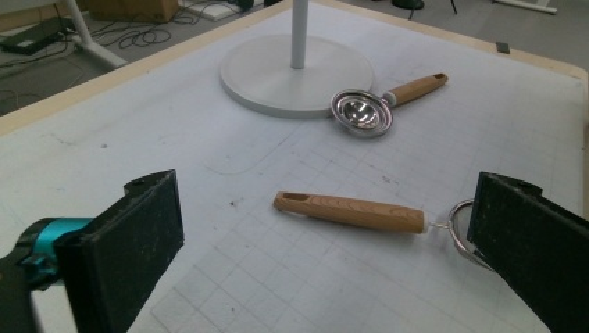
Compared to 4 centimetres, is the wooden handle at column 360, row 212 wider? Return a boolean. Answer: False
How long is the wooden handle at column 360, row 212 in reality? (Unit: centimetres) Spell it out. Answer: Twelve centimetres.
